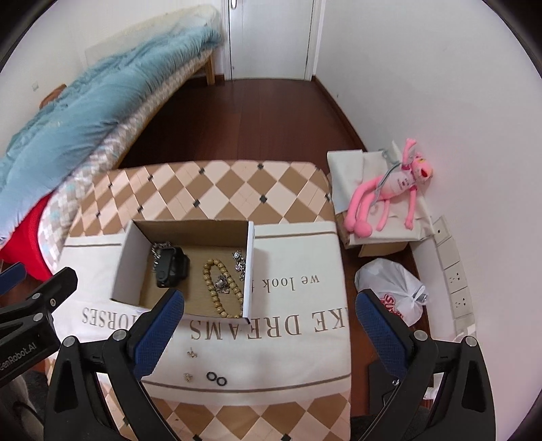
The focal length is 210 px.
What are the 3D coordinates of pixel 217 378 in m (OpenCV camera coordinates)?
(-0.066, 0.192, 0.216)

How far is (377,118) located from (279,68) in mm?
1464

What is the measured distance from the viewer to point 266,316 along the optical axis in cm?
26.6

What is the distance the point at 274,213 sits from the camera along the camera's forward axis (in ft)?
1.156

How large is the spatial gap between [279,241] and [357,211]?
0.429 m

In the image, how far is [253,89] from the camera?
1630 millimetres

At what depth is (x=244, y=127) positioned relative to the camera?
126.0cm

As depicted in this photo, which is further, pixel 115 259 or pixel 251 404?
pixel 115 259

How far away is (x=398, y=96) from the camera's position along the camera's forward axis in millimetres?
652

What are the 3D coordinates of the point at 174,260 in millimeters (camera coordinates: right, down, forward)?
(-126, 39, 255)

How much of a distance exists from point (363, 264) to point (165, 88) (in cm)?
123.0

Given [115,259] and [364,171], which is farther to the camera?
[364,171]

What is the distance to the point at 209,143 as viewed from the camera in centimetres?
116.3

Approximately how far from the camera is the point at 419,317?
22.43 inches

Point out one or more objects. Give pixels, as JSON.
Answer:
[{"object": "wooden bead bracelet", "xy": [222, 283]}]

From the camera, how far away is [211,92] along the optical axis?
1.597 meters

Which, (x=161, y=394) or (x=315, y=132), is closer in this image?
(x=161, y=394)

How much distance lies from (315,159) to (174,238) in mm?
1010
